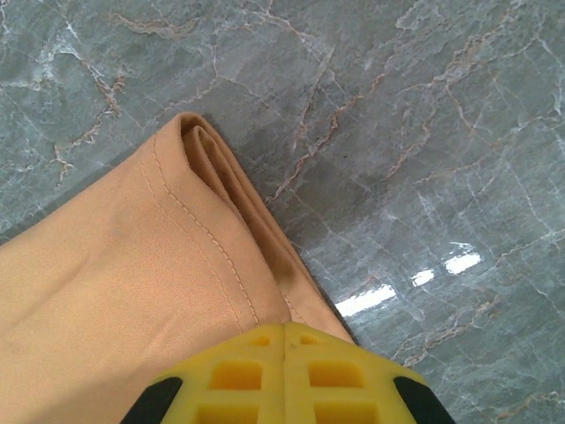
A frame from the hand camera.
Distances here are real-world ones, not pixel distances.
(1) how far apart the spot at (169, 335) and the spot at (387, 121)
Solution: 114 millimeters
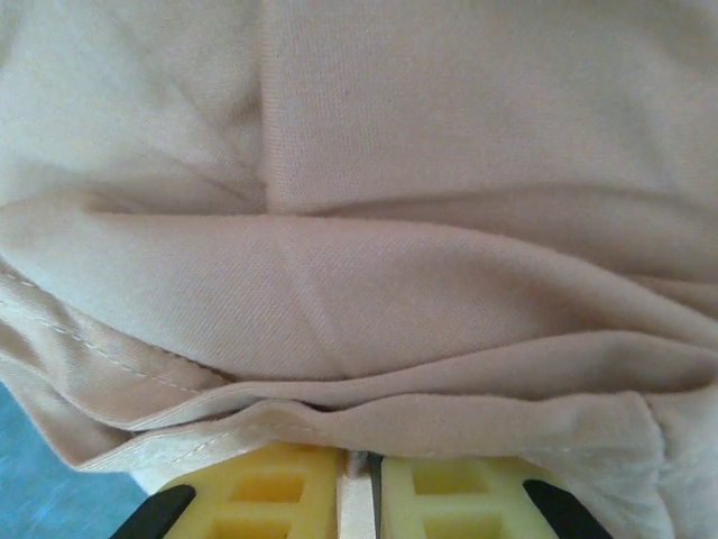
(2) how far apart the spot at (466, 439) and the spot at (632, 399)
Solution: 28 millimeters
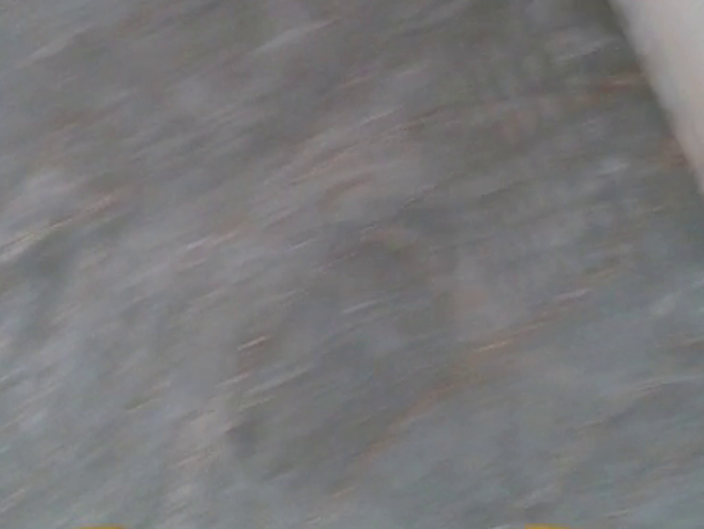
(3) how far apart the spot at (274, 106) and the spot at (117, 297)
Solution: 55 millimeters
